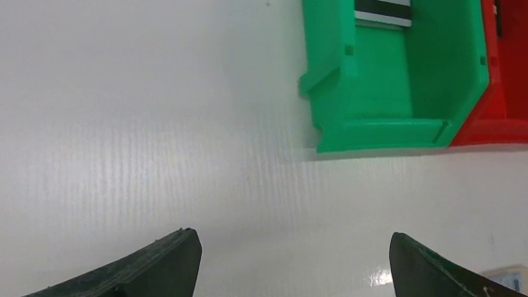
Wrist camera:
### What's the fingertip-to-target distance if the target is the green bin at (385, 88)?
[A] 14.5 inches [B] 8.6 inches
[B]

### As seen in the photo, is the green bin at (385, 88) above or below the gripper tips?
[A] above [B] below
[A]

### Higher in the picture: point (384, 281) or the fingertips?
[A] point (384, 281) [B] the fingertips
[B]

